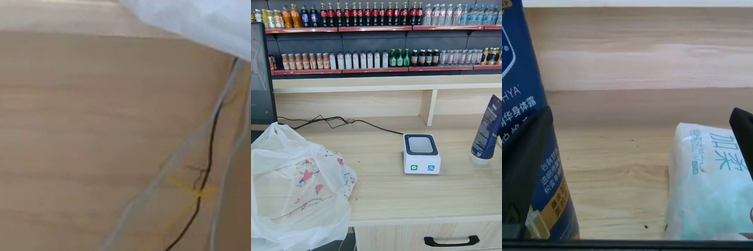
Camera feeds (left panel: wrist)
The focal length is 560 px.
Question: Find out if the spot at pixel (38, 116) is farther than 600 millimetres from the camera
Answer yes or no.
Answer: yes

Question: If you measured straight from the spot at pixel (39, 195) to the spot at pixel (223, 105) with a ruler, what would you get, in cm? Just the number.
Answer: 36.7

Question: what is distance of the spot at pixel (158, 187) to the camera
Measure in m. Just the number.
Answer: 0.977

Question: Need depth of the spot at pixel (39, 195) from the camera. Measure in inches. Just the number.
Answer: 39.1

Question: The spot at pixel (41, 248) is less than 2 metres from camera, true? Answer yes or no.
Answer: yes

